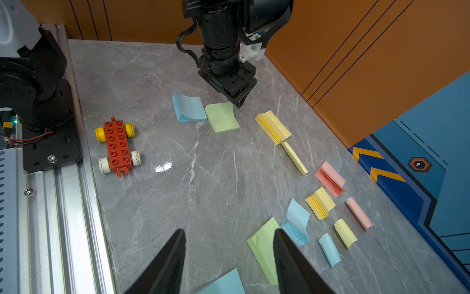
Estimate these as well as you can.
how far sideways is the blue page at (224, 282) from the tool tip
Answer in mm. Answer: 11 to the left
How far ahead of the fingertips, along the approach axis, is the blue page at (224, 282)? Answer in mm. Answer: 80
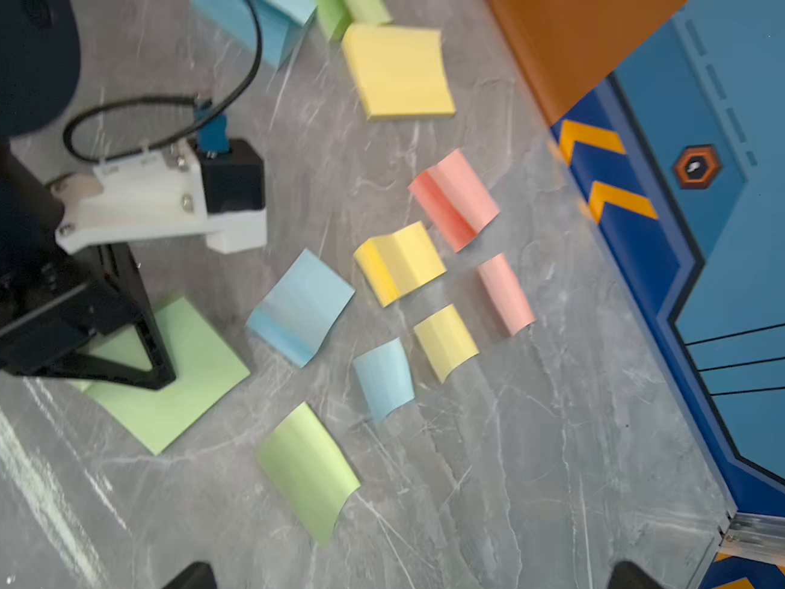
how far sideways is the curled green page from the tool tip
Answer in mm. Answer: 80 to the left
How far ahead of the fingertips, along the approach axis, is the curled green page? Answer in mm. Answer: 174
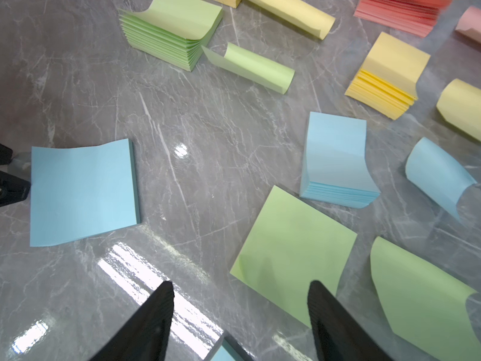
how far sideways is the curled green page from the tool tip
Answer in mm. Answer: 141 to the right
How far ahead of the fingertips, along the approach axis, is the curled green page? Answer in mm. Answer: 41
